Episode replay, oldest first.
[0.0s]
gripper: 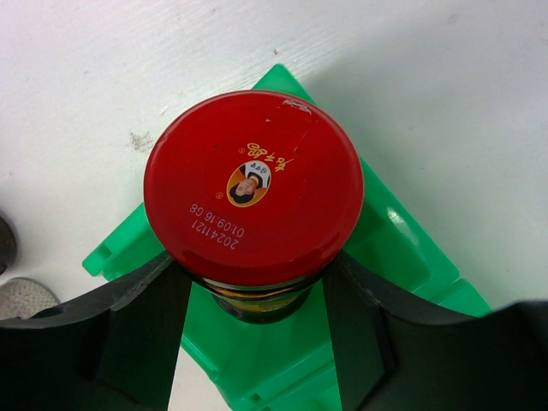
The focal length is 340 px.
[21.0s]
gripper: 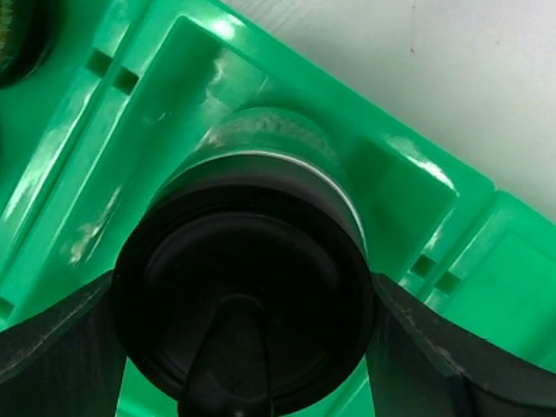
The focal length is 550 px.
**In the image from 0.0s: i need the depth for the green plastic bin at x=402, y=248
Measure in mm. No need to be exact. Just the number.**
146

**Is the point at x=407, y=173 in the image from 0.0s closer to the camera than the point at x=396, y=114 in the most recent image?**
yes

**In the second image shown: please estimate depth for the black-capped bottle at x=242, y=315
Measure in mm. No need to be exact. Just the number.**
111

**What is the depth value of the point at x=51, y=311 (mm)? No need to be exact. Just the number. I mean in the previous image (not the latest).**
78

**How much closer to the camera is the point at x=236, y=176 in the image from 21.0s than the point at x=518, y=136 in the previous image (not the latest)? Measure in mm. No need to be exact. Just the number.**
76

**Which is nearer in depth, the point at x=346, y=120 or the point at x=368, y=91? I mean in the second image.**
point at x=346, y=120

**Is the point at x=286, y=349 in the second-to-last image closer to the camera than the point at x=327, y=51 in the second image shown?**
yes

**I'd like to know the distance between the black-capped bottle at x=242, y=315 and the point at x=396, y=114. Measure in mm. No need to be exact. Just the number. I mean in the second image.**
159

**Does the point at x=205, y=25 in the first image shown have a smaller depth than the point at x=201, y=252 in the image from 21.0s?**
no

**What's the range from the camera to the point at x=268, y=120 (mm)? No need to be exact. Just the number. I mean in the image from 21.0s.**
190

